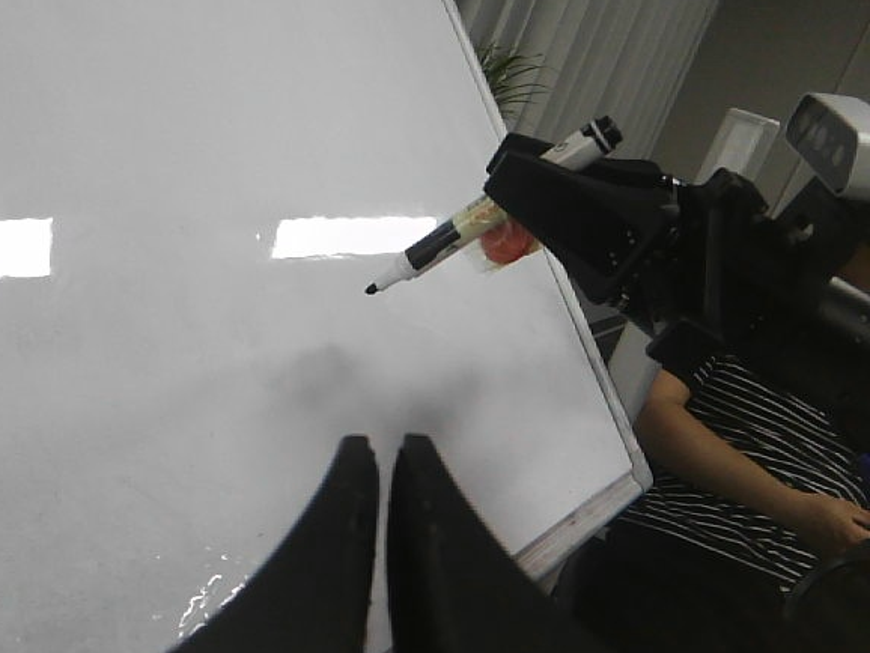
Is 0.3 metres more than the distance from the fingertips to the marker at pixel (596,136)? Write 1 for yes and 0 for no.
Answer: 1
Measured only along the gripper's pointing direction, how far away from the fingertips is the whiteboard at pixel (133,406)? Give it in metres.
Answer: 0.159 metres
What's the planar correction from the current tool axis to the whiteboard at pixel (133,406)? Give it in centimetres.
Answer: Left: 9.7 centimetres, down: 7.7 centimetres
